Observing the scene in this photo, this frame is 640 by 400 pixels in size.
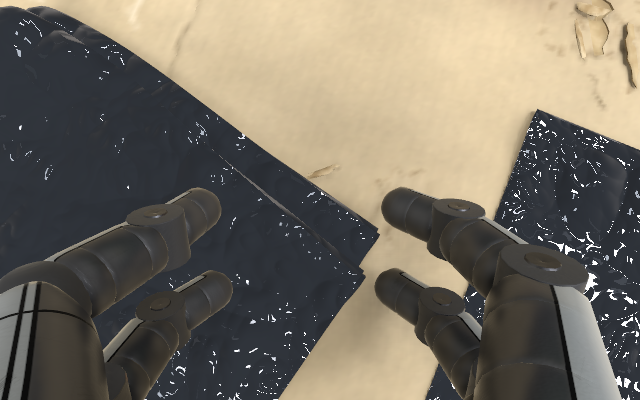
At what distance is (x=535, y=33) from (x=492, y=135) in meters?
0.068

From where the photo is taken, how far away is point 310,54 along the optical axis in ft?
0.622

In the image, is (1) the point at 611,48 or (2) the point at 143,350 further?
(1) the point at 611,48

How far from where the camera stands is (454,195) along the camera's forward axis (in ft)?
0.570

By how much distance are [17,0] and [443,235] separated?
27.5 cm

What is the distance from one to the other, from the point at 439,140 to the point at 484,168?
28 millimetres

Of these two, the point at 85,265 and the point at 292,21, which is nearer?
the point at 85,265

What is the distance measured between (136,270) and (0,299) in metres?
0.027

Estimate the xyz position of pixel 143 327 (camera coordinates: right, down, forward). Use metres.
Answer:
(-0.057, 0.041, 0.107)

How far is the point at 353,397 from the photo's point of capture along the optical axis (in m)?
0.158

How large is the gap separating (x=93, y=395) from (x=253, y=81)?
0.169 metres

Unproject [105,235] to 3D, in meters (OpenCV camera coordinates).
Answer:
(-0.056, 0.009, 0.086)

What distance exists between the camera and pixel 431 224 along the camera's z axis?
0.109 metres

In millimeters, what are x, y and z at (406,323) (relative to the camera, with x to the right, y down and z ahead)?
(43, 61, 163)

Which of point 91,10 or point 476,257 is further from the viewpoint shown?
point 91,10

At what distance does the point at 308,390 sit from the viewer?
0.520 ft

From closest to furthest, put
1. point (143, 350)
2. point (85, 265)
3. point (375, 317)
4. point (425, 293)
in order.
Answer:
point (85, 265) < point (143, 350) < point (425, 293) < point (375, 317)

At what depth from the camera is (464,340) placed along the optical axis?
103mm

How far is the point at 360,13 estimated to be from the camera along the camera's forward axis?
0.636 ft

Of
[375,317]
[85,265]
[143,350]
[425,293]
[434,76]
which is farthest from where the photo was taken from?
[434,76]

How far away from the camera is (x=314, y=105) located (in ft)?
0.605

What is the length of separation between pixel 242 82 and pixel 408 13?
0.105 m

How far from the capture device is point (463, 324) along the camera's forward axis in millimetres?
109
